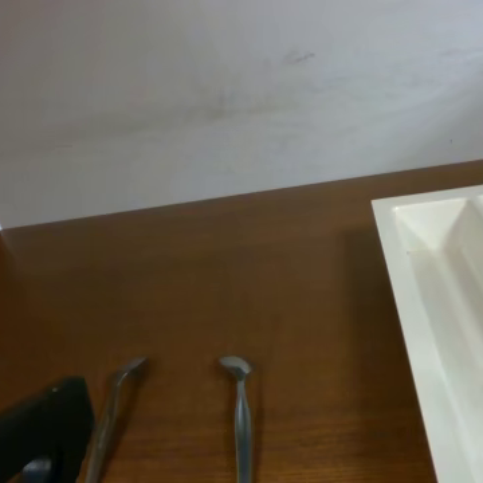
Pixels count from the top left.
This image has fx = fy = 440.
When swapping the shiny metal spoon near x=235, y=364 and the thin metal utensil near x=128, y=370, which object travels toward the right of the frame: the thin metal utensil near x=128, y=370 or the shiny metal spoon near x=235, y=364?
Answer:
the thin metal utensil
The thin metal utensil near x=128, y=370 sits toward which compass direction, west or east, if this photo was taken with the camera level and looking south?
Answer:
east
